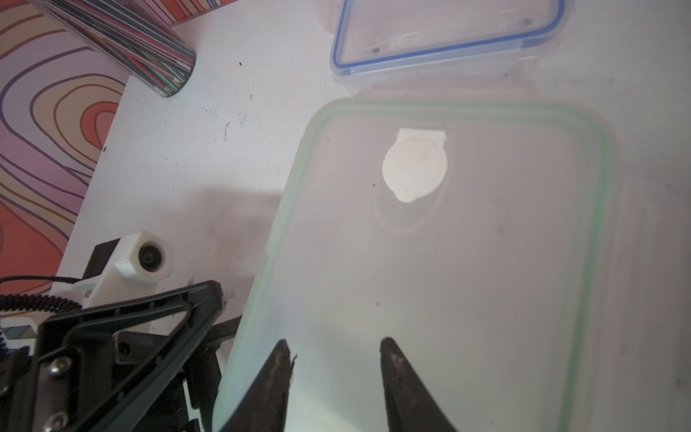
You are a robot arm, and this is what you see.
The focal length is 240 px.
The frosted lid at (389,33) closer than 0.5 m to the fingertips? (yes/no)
yes

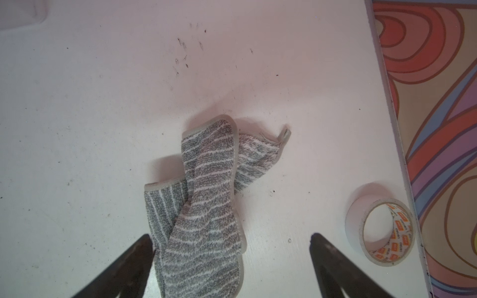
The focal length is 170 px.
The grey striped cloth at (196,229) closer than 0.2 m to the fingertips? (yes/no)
yes

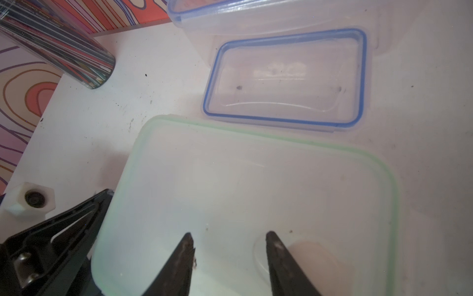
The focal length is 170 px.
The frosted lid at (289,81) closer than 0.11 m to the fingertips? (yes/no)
no

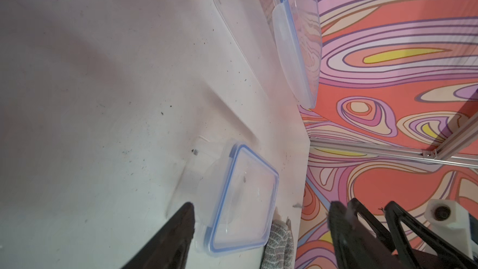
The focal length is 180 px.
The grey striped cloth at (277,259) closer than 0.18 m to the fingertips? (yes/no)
no

